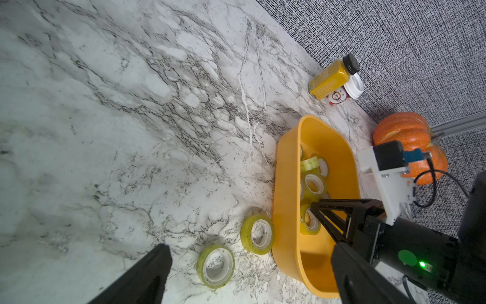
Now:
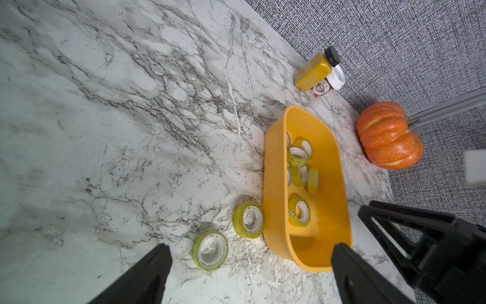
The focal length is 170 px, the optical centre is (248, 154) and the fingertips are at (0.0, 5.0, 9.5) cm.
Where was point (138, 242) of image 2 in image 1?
[142, 253]
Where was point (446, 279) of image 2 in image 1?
out of view
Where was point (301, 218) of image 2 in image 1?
[313, 234]
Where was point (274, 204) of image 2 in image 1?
[284, 218]
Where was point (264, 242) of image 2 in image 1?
[272, 258]
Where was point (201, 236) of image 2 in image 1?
[207, 249]
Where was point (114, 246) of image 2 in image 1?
[118, 257]
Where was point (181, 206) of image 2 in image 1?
[188, 217]
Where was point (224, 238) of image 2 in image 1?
[231, 252]
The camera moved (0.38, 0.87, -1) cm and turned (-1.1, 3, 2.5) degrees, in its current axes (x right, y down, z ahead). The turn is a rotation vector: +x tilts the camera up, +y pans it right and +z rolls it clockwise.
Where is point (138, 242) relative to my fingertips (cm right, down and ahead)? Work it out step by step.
Match in image 1: (142, 253)
Lens distortion: small
Without the rotation = (142, 253) rotated by (1.1, -3, -2.5) degrees = (135, 257)
Parallax in y = 257 - 242 = 15 px
Pixels from centre = 257 - 154 = 103 px
Depth = (focal length × move down - pixels from centre × move ahead) / parallax = (170 × 0.87 - 103 × (-1)) / 15 = (147.9 - (-103)) / 15 = 250.9 / 15 = 16.7 cm
Right of the camera ≈ -10.8 cm
Down from the camera ≈ 8.1 cm
Offset = (right, down, depth) - fingertips = (-10.8, 8.1, 16.7) - (0.0, 5.0, 9.5) = (-10.8, 3.1, 7.2) cm
Between the fingers? no
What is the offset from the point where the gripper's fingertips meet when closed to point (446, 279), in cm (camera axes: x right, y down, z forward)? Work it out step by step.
Match in image 1: out of view, so can't triangulate
Depth ≈ 14.9 cm
Right of the camera ≈ 17.5 cm
Down from the camera ≈ 10.3 cm
Offset = (right, down, depth) - fingertips = (17.5, 10.3, 14.9) - (0.0, 5.0, 9.5) = (17.5, 5.3, 5.4) cm
Between the fingers? no
